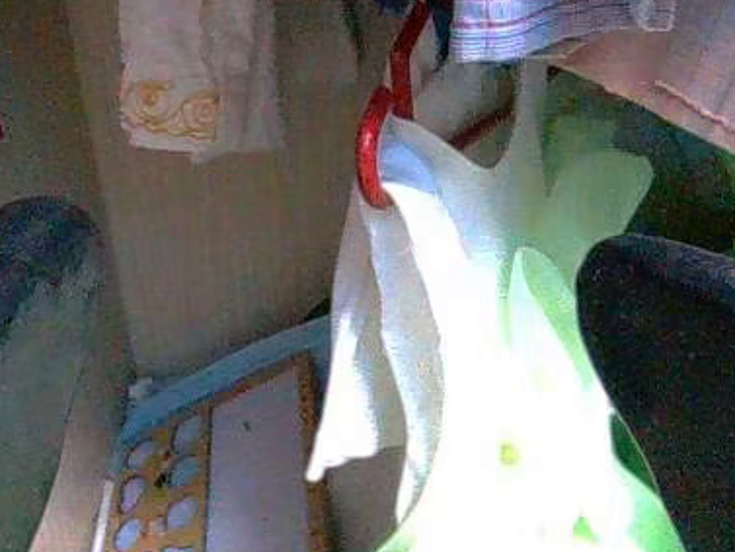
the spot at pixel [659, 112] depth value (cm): 23
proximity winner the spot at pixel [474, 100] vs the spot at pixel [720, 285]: spot at pixel [720, 285]
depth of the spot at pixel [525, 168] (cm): 29
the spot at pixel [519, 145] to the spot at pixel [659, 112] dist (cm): 6
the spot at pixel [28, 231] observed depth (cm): 8
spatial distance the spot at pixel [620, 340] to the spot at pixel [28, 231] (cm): 7
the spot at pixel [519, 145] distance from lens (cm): 28
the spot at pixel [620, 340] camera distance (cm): 10
